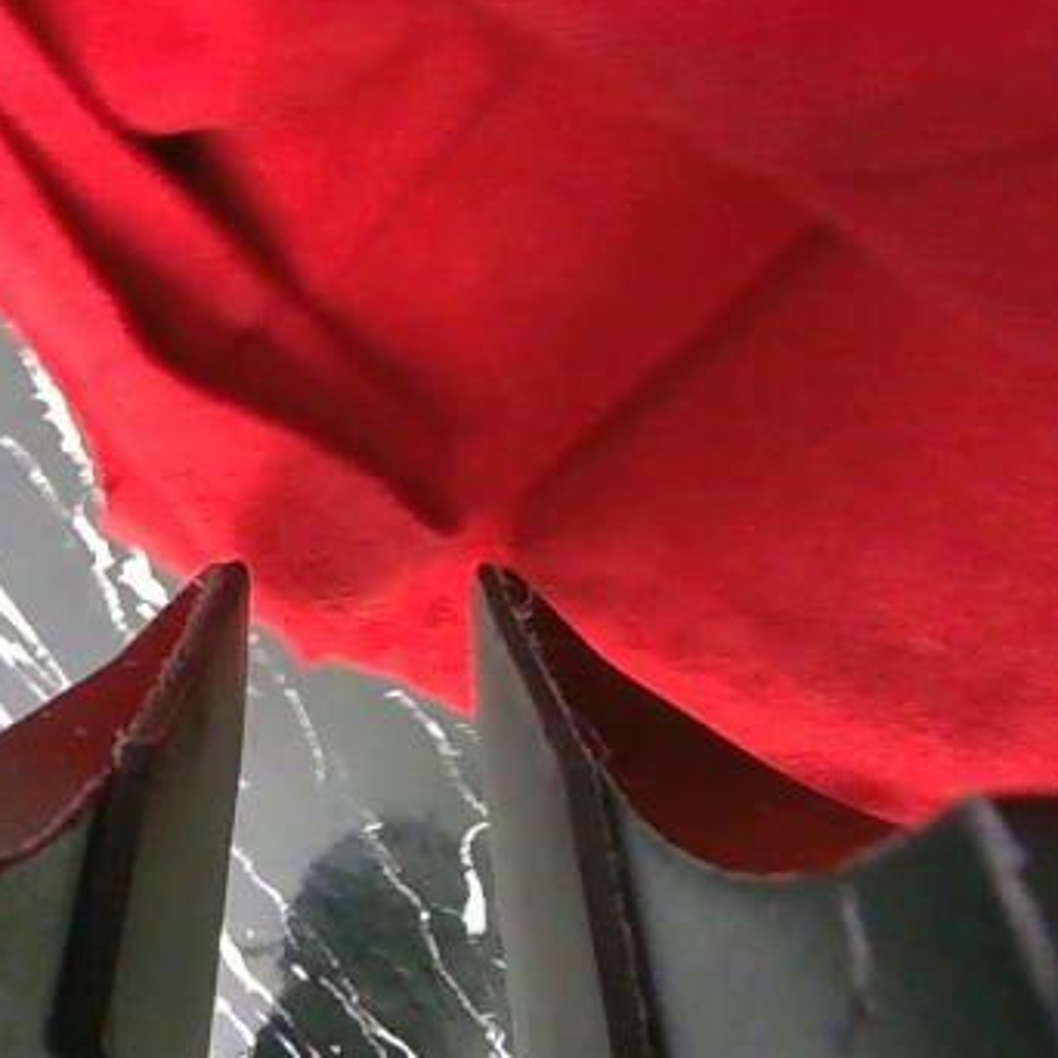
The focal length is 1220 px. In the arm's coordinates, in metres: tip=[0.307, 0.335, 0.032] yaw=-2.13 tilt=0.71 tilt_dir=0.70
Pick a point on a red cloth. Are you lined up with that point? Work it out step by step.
Red cloth: pixel (719, 162)
Going straight down, the gripper lands at: (392, 567)
Error right in the picture ~ 0.029 m
Error up in the picture ~ 0.061 m
Picture right, in the arm's axes = (cos(yaw), sin(yaw)) = (cos(-2.13), sin(-2.13)) = (-0.531, -0.848)
Picture up, in the arm's axes = (-sin(yaw), cos(yaw)) = (0.848, -0.531)
Move = error right * picture right + error up * picture up = 0.029 * (-0.531, -0.848) + 0.061 * (0.848, -0.531) = (0.036, -0.057) m
Target = tip + move = (0.307, 0.335) + (0.036, -0.057) = (0.343, 0.278) m
Length of the move = sqrt(0.036**2 + (-0.057)**2) = 0.067 m
Lined up (within 0.02 m)? 0.067 >= 0.02, so no
